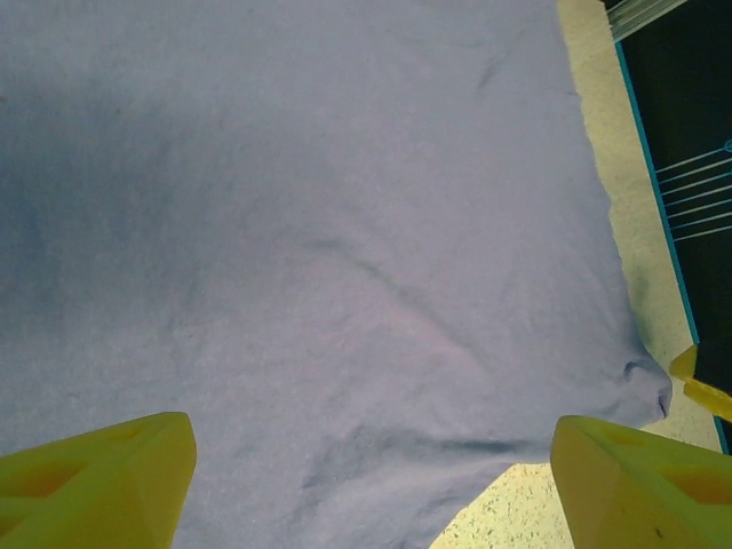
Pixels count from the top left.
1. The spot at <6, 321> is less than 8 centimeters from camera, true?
Nope
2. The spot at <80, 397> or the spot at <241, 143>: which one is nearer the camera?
The spot at <80, 397>
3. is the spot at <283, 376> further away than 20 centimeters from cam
Yep
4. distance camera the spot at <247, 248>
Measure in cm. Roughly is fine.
24 centimeters
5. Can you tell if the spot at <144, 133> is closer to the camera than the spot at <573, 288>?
Yep
